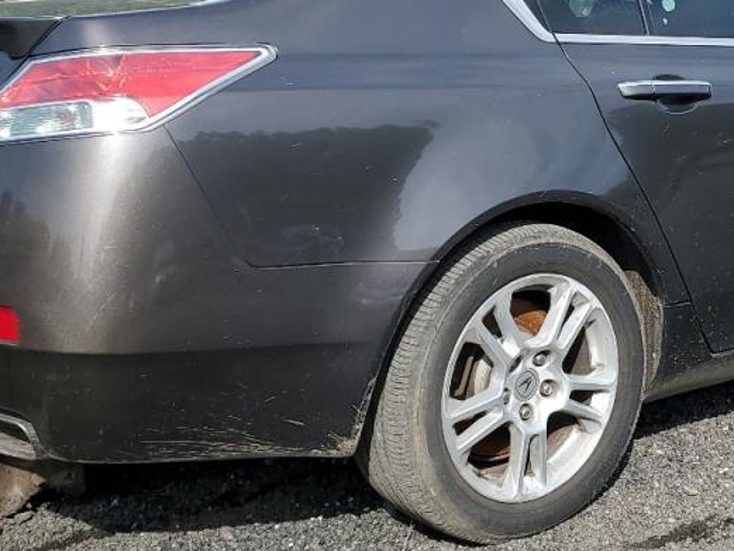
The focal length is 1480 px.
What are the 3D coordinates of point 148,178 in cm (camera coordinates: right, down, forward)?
(-42, -19, 294)

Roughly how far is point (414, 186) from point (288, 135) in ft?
0.98

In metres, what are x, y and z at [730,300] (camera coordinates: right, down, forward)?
(0.94, 0.07, 3.78)

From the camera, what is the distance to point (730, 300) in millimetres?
3780

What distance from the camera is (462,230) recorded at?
3196 mm

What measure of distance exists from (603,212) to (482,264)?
1.27ft

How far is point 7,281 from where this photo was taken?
118 inches

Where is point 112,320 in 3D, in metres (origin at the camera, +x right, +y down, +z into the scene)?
(-0.49, 0.08, 2.97)

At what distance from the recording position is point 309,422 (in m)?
3.18

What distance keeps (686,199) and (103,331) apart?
1483 millimetres

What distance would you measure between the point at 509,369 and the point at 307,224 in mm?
623

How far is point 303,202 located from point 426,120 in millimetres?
340

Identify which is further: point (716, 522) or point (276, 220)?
point (716, 522)

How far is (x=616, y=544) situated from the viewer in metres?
3.50

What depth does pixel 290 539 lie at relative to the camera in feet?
11.8

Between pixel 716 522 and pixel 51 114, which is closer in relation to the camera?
pixel 51 114

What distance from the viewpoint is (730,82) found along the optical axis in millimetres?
3712

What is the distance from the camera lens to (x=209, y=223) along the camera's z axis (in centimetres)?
299

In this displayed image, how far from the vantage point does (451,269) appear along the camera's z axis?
10.7ft

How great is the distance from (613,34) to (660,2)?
223 millimetres

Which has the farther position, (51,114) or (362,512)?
(362,512)
